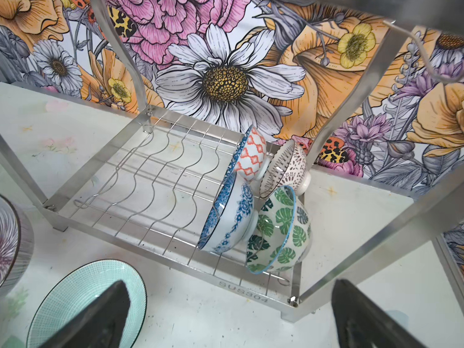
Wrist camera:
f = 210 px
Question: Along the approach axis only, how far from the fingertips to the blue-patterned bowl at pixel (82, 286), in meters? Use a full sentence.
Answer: Projected onto the approach axis, the distance from the fingertips to the blue-patterned bowl at pixel (82, 286) comes to 0.113 meters.

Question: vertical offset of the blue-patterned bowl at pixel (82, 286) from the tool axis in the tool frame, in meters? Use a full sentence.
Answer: The up/down offset of the blue-patterned bowl at pixel (82, 286) from the tool axis, in the gripper's frame, is 0.147 meters down.

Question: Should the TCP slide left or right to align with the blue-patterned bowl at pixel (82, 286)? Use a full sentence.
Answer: The blue-patterned bowl at pixel (82, 286) lies to the gripper's left.

